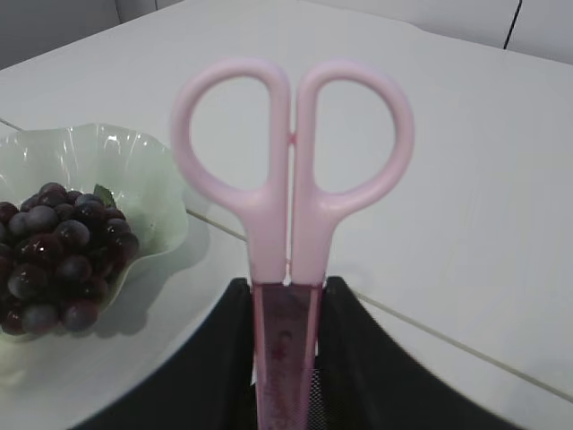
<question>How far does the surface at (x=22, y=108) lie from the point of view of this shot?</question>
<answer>55.0 centimeters</answer>
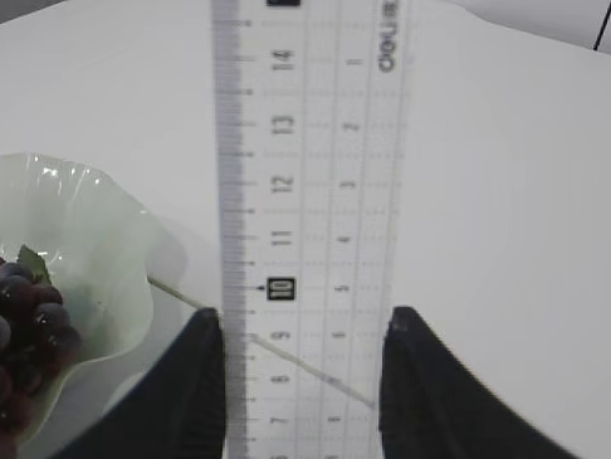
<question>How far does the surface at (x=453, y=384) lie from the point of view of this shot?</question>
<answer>8.9 centimeters</answer>
